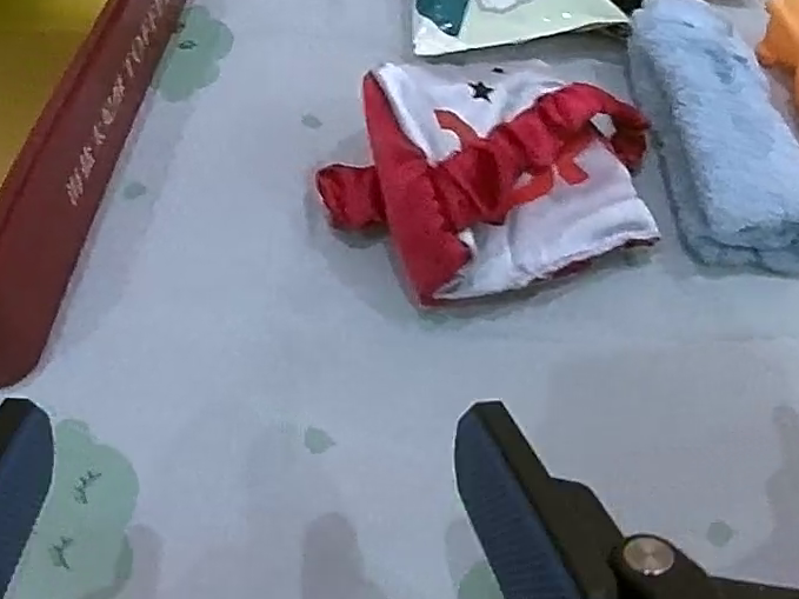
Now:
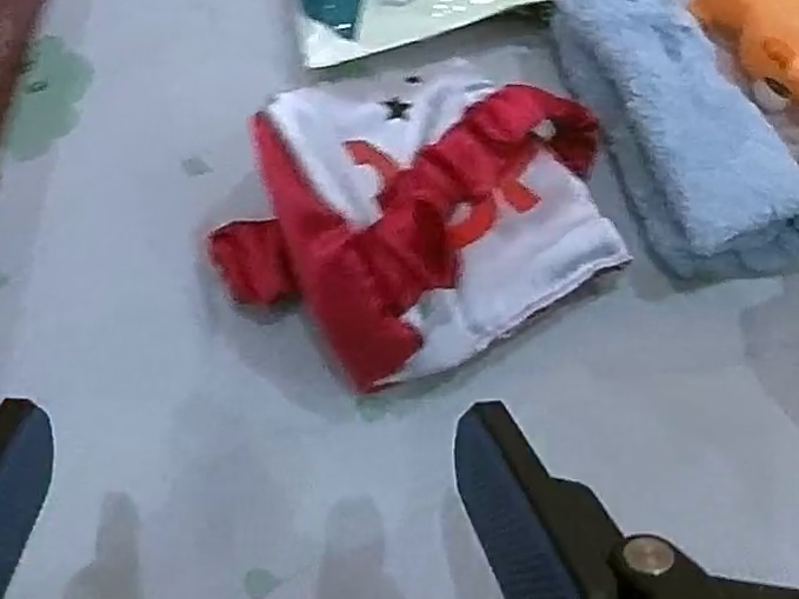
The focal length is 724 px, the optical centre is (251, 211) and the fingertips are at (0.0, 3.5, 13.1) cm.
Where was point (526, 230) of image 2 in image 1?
[574, 198]
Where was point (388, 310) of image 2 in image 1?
[449, 227]
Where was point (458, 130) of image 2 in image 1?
[529, 113]
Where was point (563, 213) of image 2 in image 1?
[606, 190]
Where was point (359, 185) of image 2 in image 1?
[441, 141]
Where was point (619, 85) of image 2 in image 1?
[669, 95]
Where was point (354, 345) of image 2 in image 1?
[420, 258]
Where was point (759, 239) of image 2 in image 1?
[777, 240]
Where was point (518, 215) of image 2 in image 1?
[569, 187]
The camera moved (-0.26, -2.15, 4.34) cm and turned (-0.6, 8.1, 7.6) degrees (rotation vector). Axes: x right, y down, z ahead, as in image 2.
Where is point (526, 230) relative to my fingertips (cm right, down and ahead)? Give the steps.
Match in image 1: (574, 198)
Lens distortion: too large to triangulate
Depth: about 17.4 cm
Right of the camera: about 7.0 cm
Down from the camera: about 0.5 cm
Offset = (right, down, depth) - fingertips = (7.0, 0.5, 17.4) - (0.0, 3.5, 13.1) = (7.0, -3.0, 4.3) cm
Would the fingertips close on that exact spot? no
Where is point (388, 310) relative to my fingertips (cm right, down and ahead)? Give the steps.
Match in image 1: (449, 227)
Lens distortion: small
With the camera's turn undone = (449, 227) rotated by (0.6, -8.1, -7.6) degrees = (343, 200)
Disparity in y = 200 - 310 = -110 px
Pixels from centre = 200 - 211 = -11 px
Depth = (focal length * move down - pixels from centre * move ahead) / disparity = (724 * (-2.15) - (-11) * 4.34) / (-110) = (-1556.6 - (-47.74)) / (-110) = -1508.86 / (-110) = 13.7 cm
Right of the camera = (x - centre x) * depth / focal length = (388 - 251) * 13.7 / 724 = 2.6 cm
Down from the camera = (y - centre y) * depth / focal length = (310 - 211) * 13.7 / 724 = 1.9 cm
Offset = (right, down, depth) - fingertips = (2.6, 1.9, 13.7) - (0.0, 3.5, 13.1) = (2.6, -1.6, 0.6) cm
Would the fingertips close on that exact spot? maybe
